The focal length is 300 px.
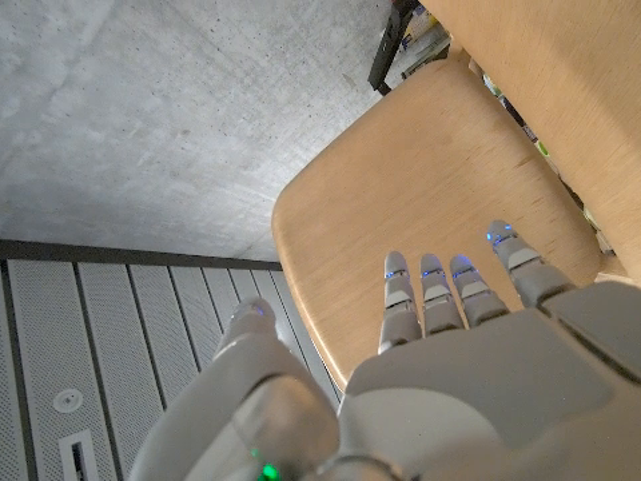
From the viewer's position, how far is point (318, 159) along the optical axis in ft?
1.816

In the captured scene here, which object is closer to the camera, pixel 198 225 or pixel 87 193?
pixel 87 193

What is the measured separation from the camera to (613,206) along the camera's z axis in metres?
0.223

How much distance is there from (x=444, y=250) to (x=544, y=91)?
23.0cm

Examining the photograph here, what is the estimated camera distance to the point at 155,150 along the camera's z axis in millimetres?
1227

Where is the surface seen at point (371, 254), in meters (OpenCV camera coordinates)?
(0.089, 0.022, 0.491)

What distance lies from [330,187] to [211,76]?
2.530ft

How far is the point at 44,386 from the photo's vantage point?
1113 mm

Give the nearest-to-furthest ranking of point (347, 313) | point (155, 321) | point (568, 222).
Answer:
point (568, 222) → point (347, 313) → point (155, 321)

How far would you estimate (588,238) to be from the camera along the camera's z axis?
13.33 inches

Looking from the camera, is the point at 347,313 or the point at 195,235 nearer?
the point at 347,313

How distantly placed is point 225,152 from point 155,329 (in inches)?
32.80

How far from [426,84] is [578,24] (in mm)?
282

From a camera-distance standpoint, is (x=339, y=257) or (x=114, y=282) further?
(x=114, y=282)

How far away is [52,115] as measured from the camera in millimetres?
993

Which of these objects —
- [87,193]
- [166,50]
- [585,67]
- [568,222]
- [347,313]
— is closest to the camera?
[585,67]

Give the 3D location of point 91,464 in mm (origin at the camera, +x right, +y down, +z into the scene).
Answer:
(-744, 683, 1070)

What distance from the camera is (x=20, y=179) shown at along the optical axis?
43.83 inches

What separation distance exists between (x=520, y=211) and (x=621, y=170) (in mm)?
184

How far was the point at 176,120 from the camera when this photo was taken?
3.799 ft

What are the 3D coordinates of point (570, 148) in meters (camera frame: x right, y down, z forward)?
(0.234, -0.079, 0.249)

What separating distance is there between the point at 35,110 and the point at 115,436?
1.000 meters

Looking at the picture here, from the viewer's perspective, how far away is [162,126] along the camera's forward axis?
3.782 feet
